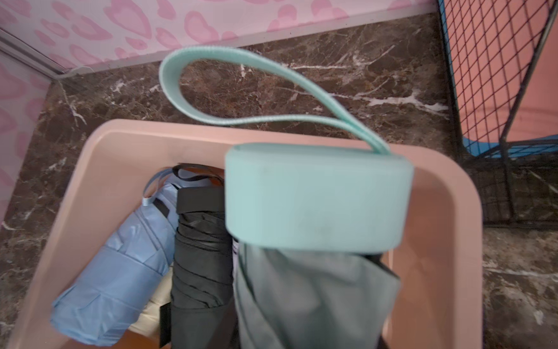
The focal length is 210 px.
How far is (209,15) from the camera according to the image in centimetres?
36.1

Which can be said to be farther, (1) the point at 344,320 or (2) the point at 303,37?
(2) the point at 303,37

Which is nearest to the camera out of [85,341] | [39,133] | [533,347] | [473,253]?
[473,253]

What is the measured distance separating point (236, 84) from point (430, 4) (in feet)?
0.999

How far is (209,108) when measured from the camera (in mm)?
356

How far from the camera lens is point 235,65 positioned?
0.362 m

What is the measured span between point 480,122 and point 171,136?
0.975 ft

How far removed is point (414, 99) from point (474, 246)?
0.222 metres

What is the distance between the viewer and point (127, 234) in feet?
0.650

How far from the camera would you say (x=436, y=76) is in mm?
270

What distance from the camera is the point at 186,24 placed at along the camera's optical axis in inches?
14.92

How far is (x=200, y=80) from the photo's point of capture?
14.81 inches

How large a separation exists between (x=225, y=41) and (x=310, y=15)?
0.505 ft

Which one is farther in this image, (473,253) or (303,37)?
(303,37)

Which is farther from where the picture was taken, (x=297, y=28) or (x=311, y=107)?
(x=297, y=28)

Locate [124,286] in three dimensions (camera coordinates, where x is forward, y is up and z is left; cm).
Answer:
(18.1, -8.7, 13.0)

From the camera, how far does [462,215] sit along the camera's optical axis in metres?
0.107

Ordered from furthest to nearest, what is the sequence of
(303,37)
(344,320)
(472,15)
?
(303,37) > (472,15) > (344,320)

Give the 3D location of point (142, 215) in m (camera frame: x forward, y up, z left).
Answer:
(0.208, -0.037, 0.132)

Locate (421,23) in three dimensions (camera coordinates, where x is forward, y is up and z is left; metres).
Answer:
(0.292, 0.196, -0.198)

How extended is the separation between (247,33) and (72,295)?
39.4cm

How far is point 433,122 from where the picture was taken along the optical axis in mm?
258

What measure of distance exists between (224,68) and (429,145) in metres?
0.326
